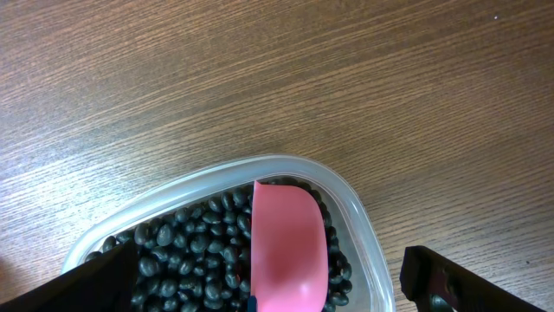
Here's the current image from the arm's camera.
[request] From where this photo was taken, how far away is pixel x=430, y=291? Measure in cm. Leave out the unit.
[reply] 8.2
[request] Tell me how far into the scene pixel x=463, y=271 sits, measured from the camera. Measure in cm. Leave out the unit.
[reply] 7.2
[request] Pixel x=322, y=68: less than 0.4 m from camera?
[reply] yes
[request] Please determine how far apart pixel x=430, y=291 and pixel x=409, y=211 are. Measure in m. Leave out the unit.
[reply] 0.129
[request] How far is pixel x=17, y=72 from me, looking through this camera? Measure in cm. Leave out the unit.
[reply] 22.1
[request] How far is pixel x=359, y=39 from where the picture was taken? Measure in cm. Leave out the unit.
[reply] 20.3
